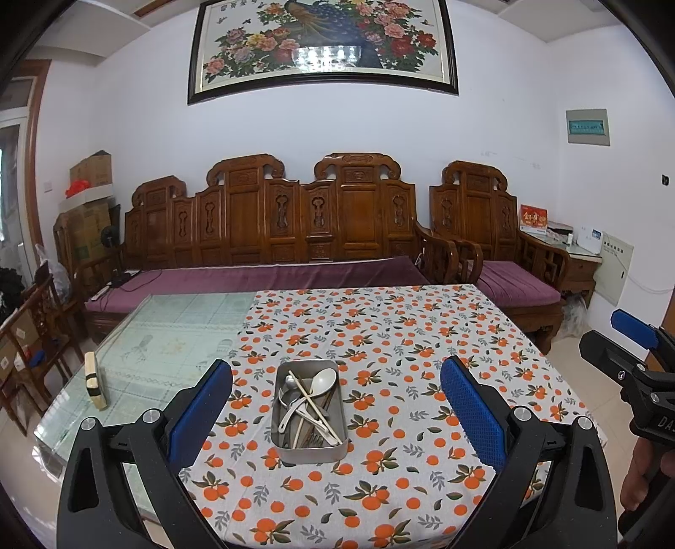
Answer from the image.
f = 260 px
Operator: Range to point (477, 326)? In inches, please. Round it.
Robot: 27 inches.
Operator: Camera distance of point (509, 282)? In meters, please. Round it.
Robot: 1.17 meters.
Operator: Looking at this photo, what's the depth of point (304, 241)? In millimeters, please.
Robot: 1532 millimeters.
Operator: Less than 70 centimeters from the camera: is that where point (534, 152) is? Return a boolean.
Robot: False
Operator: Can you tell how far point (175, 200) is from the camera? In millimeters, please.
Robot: 1466 millimeters.
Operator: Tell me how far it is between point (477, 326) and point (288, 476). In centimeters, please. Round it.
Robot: 65 centimeters.
